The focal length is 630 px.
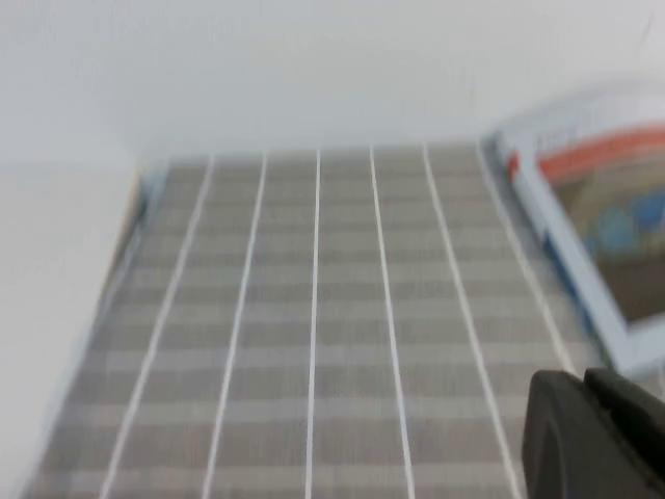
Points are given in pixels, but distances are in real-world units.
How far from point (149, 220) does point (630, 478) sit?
0.471 meters

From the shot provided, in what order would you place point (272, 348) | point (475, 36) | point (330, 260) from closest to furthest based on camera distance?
1. point (272, 348)
2. point (330, 260)
3. point (475, 36)

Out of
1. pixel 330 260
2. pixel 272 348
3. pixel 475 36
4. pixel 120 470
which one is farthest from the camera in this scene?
pixel 475 36

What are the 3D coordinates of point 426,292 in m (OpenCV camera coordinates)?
(0.066, 0.023, 0.421)

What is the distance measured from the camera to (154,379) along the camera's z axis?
36.5cm

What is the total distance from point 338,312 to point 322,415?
0.277ft

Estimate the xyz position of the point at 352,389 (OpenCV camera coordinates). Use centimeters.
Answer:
(1.4, 7.4, 35.4)

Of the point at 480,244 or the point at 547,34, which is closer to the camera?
the point at 480,244

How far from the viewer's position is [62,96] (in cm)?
54.4

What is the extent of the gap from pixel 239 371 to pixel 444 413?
11.9cm

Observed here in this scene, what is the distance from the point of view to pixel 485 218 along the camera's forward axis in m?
0.492

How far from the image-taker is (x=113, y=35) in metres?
0.513

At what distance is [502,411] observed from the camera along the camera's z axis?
1.113 ft

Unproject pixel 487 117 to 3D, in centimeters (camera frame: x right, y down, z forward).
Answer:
(14.7, -12.9, 58.1)

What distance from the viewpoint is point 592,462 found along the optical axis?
8.0 centimetres

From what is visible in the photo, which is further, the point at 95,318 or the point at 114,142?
the point at 114,142

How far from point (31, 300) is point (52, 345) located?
54 millimetres

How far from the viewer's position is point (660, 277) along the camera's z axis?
1.314 ft

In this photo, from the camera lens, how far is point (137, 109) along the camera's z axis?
21.85 inches

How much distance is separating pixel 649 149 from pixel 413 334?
10.19 inches

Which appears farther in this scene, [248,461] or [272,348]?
[272,348]

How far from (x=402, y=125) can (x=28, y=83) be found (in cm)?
32.6

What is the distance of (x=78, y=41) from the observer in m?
0.514
